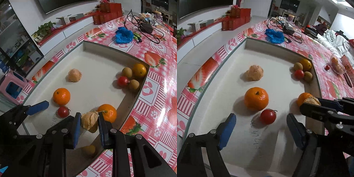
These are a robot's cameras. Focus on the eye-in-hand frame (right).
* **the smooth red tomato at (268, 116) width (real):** 2.4 cm
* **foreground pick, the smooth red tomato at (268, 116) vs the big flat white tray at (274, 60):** The smooth red tomato
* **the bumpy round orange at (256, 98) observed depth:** 11.3 cm
